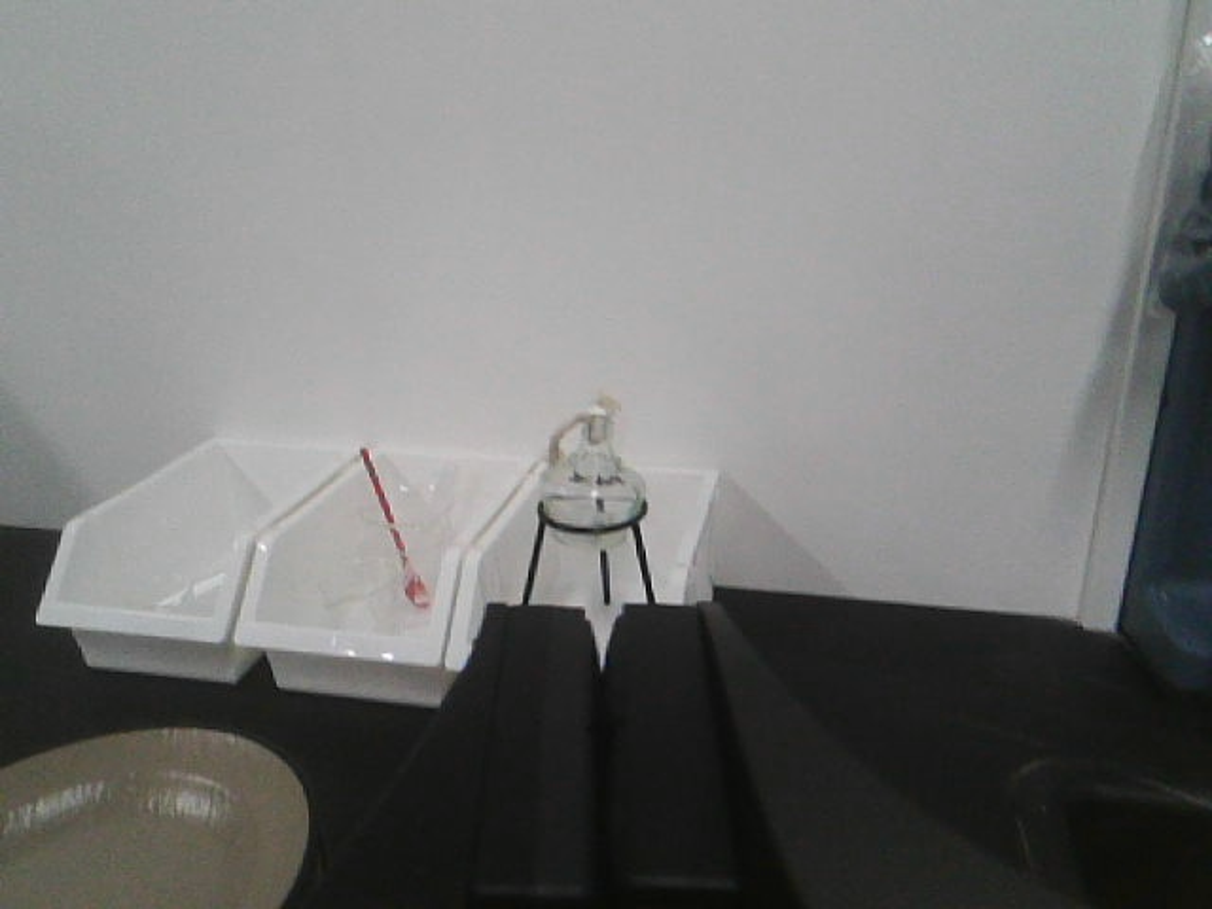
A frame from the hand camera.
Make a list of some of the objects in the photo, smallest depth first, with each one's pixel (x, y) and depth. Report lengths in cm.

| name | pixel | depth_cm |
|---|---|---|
| beige plate | [175, 819] | 51.0 |
| white plastic bin | [326, 605] | 72.4 |
| white plastic bin | [675, 531] | 76.4 |
| red stirring rod | [417, 591] | 78.2 |
| white plastic bin | [148, 578] | 78.7 |

